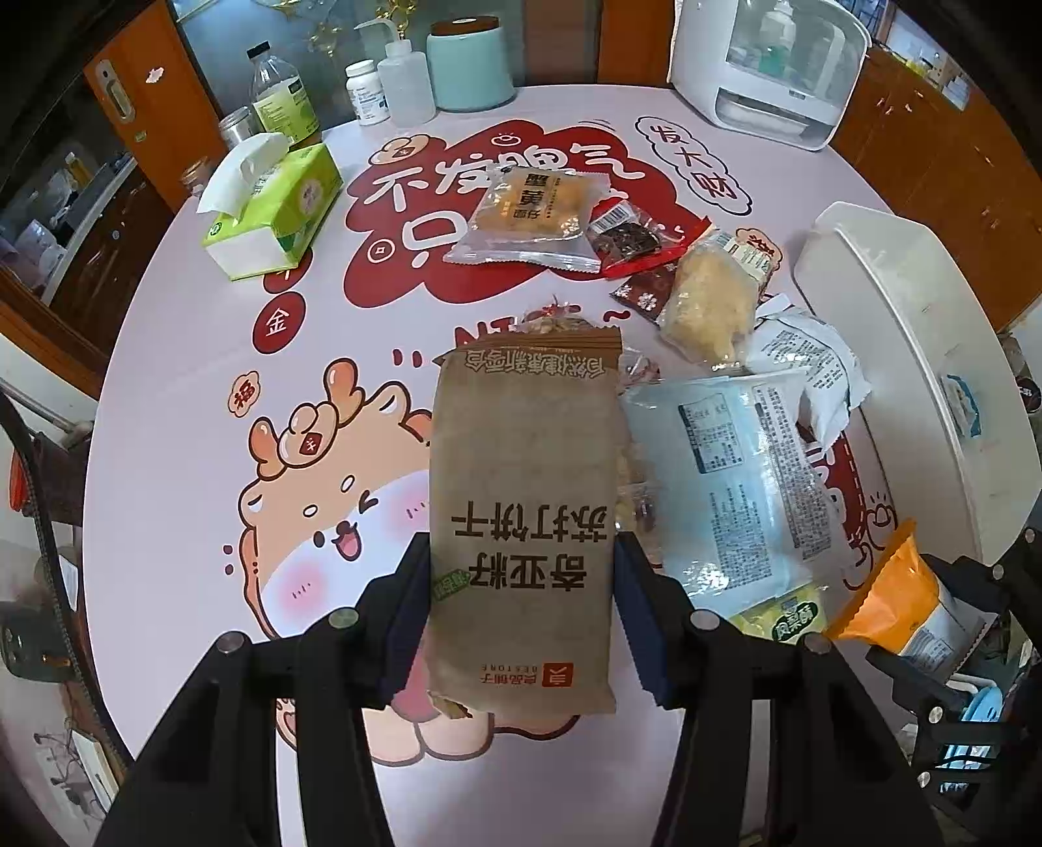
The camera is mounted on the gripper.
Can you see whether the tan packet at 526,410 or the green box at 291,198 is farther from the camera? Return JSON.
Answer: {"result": "green box"}
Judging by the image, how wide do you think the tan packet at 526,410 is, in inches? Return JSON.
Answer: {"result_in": 2.1}
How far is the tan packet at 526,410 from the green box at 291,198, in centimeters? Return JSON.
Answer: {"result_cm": 31.8}
